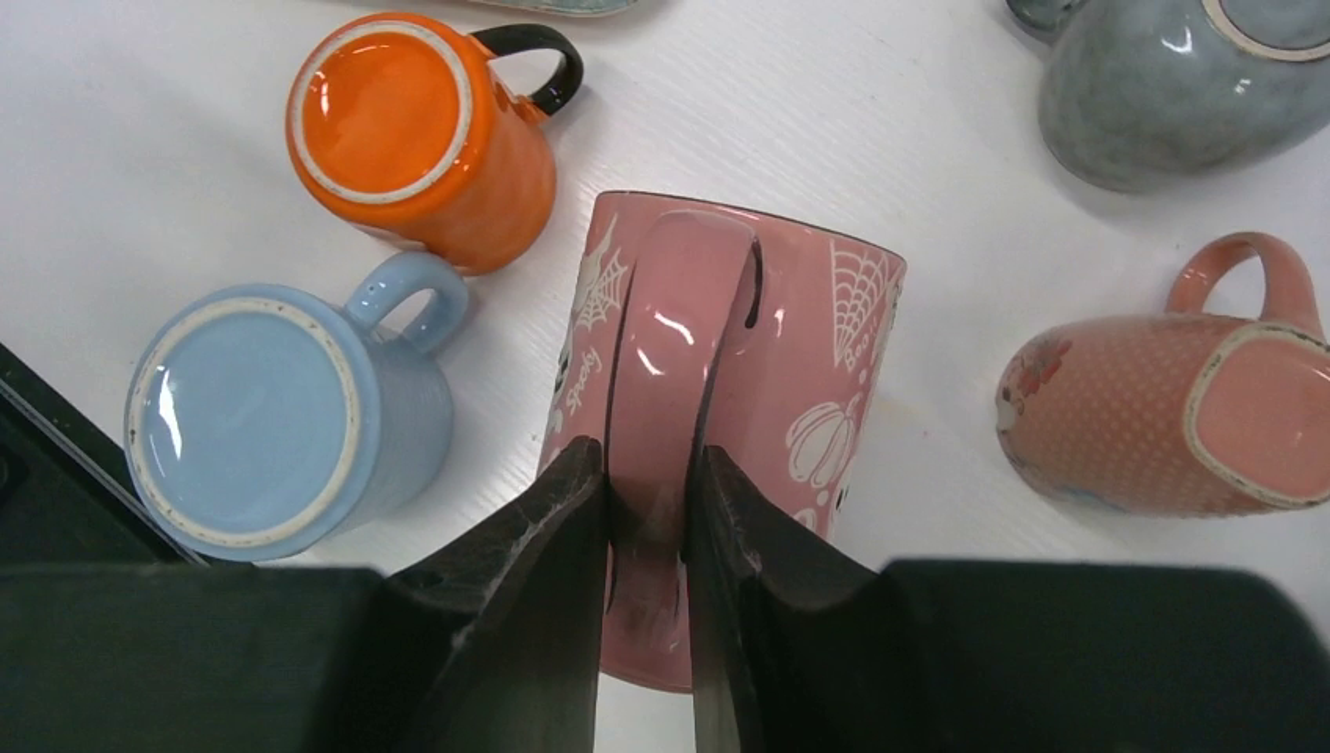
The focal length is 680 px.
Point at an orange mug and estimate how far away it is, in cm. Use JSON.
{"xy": [417, 148], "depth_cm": 24.4}
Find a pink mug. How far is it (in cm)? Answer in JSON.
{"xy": [1166, 408], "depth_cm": 20.3}
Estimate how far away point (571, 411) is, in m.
0.175
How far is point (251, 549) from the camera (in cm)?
24.1
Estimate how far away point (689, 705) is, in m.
0.305
